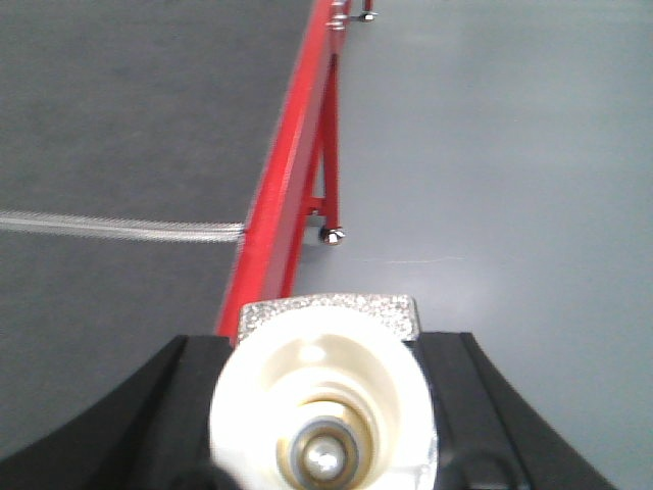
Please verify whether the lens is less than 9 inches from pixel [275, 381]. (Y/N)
Y
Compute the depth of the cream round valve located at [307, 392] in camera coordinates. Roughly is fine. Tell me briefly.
The cream round valve located at [307, 392] sits about 4 inches away.
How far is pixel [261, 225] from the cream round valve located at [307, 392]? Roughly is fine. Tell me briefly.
19 inches or so.
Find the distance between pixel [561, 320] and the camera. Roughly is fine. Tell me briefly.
Maybe 55 inches.
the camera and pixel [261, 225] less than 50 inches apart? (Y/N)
Y
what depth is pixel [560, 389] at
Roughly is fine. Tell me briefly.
Estimated at 51 inches.
